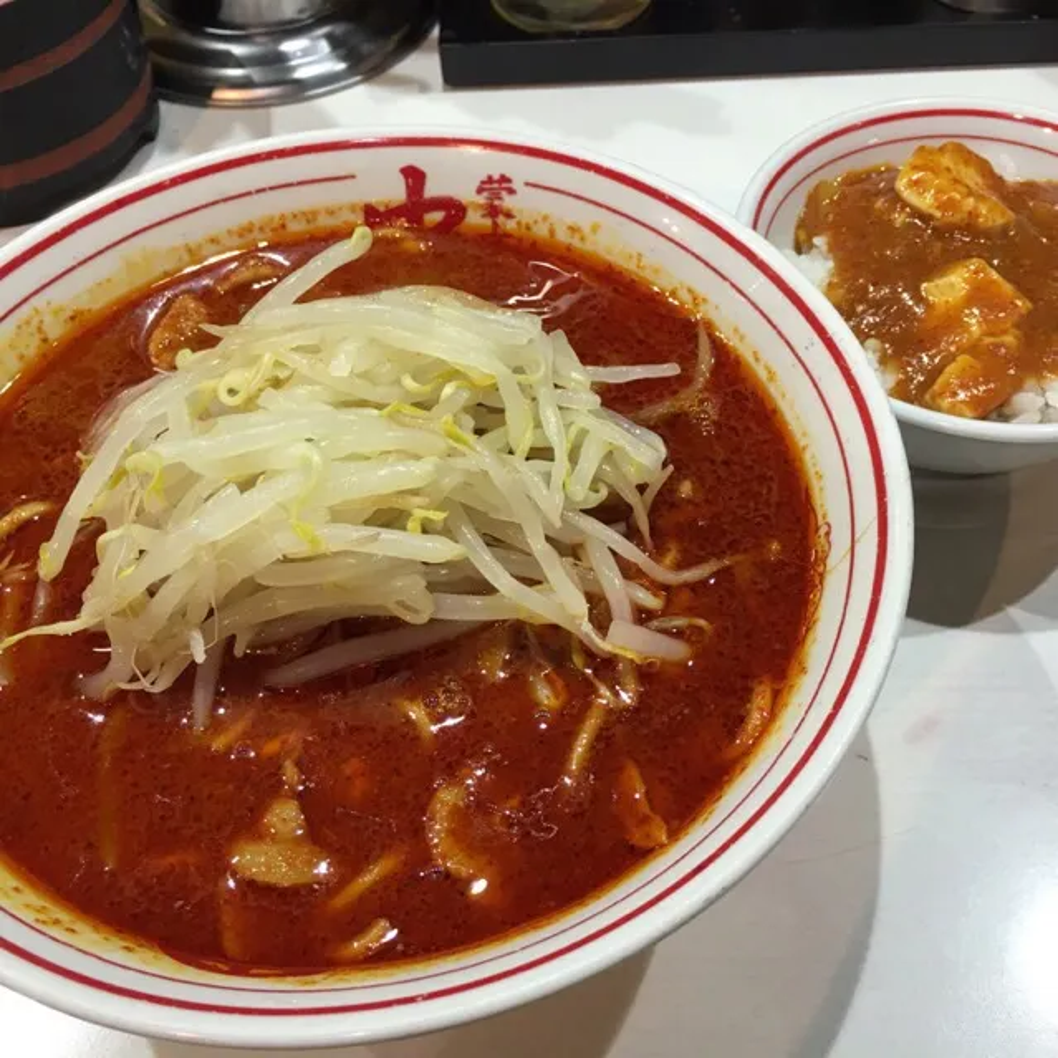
Q1. Estimate the actual length of the tofu cube at pixel 954,187. In inches, please. Answer in a sentence.
A1. It comes to about 1.4in.

Q2. depth of the tofu cube at pixel 954,187
In inches, please. Answer in a sentence.
A2. I'd estimate 19.4in.

